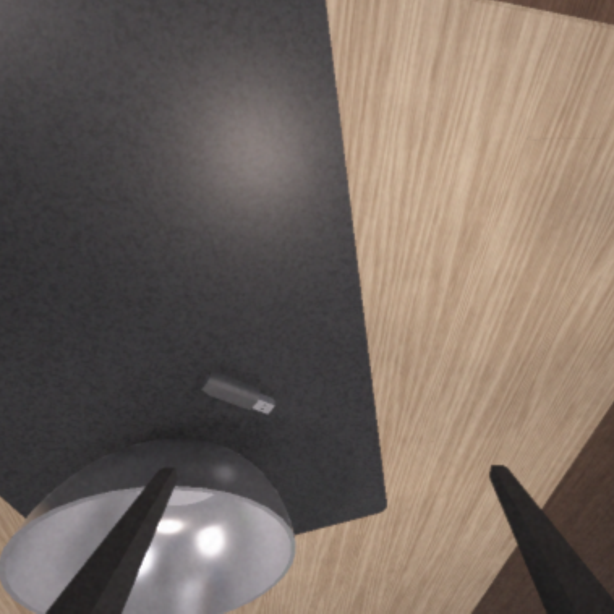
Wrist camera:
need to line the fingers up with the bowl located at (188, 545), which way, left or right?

Left.

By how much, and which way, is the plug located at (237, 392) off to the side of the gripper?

57 mm left.

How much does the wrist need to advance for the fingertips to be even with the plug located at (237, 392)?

107 mm.

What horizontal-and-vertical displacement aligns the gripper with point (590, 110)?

125 mm right and 99 mm up.

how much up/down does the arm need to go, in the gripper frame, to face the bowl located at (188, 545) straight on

187 mm down.

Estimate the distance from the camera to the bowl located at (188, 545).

273 mm.

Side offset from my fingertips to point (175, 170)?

68 mm left.

